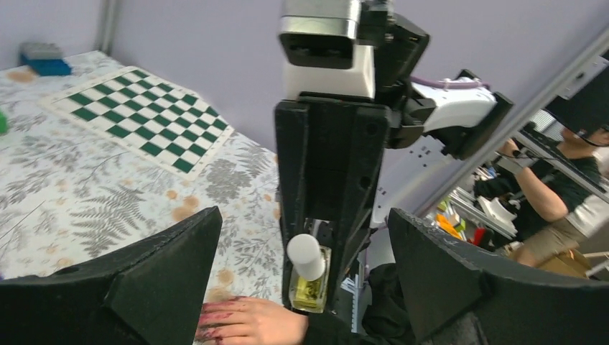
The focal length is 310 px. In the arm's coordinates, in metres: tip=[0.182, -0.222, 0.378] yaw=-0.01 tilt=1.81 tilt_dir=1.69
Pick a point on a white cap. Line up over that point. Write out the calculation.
White cap: pixel (303, 249)
Going straight down, the gripper lands at: (287, 235)
Error right in the picture ≈ 0.008 m
Error up in the picture ≈ -0.008 m
Picture right, in the arm's axes = (cos(yaw), sin(yaw)) = (cos(-0.01), sin(-0.01)) = (1.000, -0.010)
Picture up, in the arm's axes = (-sin(yaw), cos(yaw)) = (0.010, 1.000)
Move = error right × picture right + error up × picture up = 0.008 × (1.000, -0.010) + (-0.008) × (0.010, 1.000) = (0.008, -0.008) m
New position = tip + move = (0.182, -0.222) + (0.008, -0.008) = (0.190, -0.230) m
Length of the move = √(0.008² + (-0.008)²) = 0.011 m
Lined up before the move (within 0.02 m)? 0.011 < 0.02, so yes
